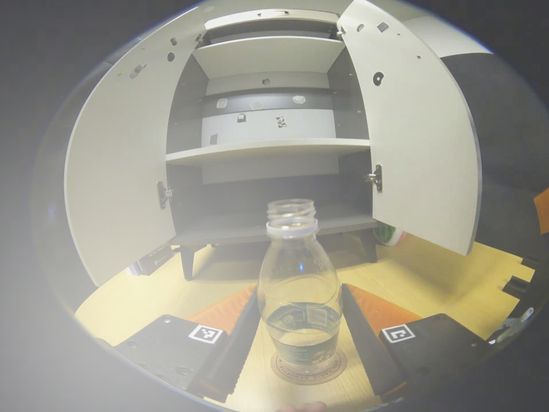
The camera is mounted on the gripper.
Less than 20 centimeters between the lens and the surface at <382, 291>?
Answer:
nope
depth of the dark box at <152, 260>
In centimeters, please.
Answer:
43.1 centimeters
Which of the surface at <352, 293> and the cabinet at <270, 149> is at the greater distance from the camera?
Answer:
the cabinet at <270, 149>
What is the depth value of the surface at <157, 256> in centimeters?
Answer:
46.1 centimeters
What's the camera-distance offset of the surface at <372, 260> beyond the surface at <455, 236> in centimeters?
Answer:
23.9 centimeters
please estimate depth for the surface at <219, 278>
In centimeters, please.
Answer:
40.6 centimeters
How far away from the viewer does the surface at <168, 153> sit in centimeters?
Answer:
36.4 centimeters
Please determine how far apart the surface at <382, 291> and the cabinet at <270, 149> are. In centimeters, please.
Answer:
39.9 centimeters
